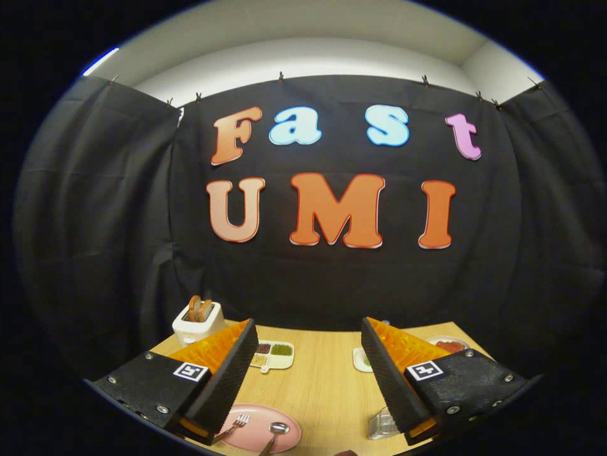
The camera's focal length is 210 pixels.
Q1. What's the depth of the small white dish at (x=361, y=360) in this frame? I need it in m. Answer in JSON.
A1. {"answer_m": 0.507}

Q2. How much is the distance from the small white dish at (x=361, y=360) to the white toaster at (x=198, y=322)? I need it in m. Answer in JSON.
A2. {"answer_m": 0.523}

Q3. What is the distance between the camera and pixel (x=472, y=271)? I need it in m. Answer in JSON.
A3. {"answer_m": 0.665}

Q4. Which one's nearer, the wooden table at (x=322, y=386) or the white toaster at (x=198, y=322)? Answer in JSON.
A4. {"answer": "wooden table"}

Q5. Find the distance between the wooden table at (x=322, y=386) and pixel (x=319, y=259). I need it in m. Answer in JSON.
A5. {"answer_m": 0.534}

